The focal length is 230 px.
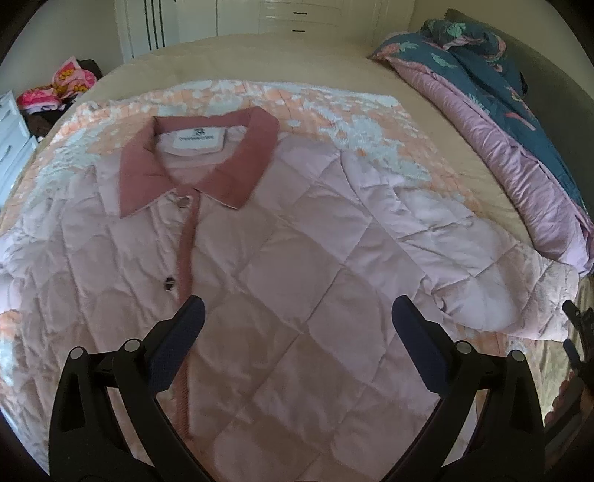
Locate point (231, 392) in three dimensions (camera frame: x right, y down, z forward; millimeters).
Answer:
(-51, 122, 144)

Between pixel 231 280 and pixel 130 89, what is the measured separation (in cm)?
76.5

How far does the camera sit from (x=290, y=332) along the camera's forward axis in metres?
0.177

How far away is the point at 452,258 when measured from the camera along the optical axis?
206 millimetres

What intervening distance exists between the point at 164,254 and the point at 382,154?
35.3 cm

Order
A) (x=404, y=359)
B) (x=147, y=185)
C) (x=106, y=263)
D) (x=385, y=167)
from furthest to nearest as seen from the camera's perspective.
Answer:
(x=385, y=167) → (x=147, y=185) → (x=106, y=263) → (x=404, y=359)

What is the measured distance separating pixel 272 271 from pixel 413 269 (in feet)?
0.447

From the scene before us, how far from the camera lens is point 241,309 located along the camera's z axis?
0.186m

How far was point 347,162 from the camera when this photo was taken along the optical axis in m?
0.287

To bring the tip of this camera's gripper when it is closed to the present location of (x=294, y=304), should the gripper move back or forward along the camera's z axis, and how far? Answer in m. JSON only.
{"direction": "forward", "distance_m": 0.059}

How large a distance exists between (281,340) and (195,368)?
77 millimetres

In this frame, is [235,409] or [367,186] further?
[367,186]

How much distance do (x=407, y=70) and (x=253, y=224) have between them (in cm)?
88.1

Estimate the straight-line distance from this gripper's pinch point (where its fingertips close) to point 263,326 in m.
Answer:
0.068

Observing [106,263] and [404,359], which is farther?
[106,263]

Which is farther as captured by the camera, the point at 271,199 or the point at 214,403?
the point at 271,199

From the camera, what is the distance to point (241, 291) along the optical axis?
19.4 cm

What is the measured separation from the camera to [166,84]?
0.479 metres

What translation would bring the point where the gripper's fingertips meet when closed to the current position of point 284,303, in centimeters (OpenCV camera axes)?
(-1.0, 2.2, 6.0)

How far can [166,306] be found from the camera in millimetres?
178

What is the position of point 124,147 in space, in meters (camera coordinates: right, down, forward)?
(-0.264, -0.137, 0.258)

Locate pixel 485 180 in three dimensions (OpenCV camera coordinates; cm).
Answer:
(43.7, -13.0, 38.7)

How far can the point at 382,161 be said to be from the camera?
1.116 feet

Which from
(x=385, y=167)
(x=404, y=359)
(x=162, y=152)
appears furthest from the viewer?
(x=385, y=167)

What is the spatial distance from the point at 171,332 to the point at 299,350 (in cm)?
12.1

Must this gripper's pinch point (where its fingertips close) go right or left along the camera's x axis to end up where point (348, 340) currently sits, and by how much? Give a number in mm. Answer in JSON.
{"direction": "right", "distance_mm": 43}

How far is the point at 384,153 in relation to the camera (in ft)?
1.159
